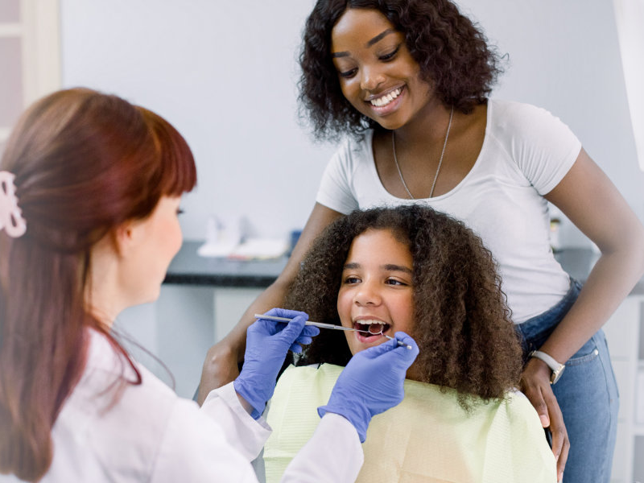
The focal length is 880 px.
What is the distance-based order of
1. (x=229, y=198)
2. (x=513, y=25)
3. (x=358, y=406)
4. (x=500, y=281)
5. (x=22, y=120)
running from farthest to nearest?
1. (x=229, y=198)
2. (x=513, y=25)
3. (x=500, y=281)
4. (x=358, y=406)
5. (x=22, y=120)

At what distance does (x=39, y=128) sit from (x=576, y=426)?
1048 millimetres

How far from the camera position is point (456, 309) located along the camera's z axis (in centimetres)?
135

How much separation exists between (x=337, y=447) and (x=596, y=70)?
110 centimetres

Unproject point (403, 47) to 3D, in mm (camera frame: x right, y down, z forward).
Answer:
(121, -287, 1308)

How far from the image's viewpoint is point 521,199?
139 cm

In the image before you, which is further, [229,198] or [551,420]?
[229,198]

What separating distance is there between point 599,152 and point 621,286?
1.88 ft

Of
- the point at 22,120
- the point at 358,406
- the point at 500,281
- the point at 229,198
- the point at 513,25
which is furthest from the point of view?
the point at 229,198

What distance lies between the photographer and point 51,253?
89cm

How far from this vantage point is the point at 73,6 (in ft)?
5.50

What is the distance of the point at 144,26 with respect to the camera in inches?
72.6

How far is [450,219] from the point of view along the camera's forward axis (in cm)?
137

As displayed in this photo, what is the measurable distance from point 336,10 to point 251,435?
64 cm

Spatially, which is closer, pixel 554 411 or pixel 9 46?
pixel 554 411

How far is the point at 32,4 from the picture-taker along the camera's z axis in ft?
5.49

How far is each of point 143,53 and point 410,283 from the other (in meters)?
0.86

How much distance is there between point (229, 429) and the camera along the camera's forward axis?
1284 millimetres

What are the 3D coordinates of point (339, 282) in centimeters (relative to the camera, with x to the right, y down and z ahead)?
(3, 7, 144)

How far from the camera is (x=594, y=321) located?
4.66 ft

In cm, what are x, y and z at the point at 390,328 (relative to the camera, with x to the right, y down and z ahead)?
(11, 14, 136)

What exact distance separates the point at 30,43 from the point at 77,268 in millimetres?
947

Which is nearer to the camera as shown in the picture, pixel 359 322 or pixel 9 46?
pixel 359 322
